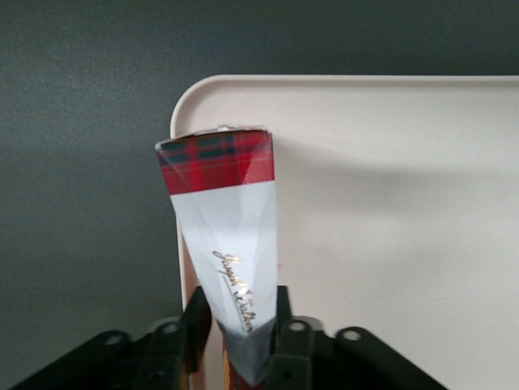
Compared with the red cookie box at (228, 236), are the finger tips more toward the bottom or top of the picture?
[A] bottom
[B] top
A
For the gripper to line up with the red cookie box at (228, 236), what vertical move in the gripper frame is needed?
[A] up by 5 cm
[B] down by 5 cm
A
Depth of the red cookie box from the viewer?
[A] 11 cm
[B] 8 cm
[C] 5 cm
A
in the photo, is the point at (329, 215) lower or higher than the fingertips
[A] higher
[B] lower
A
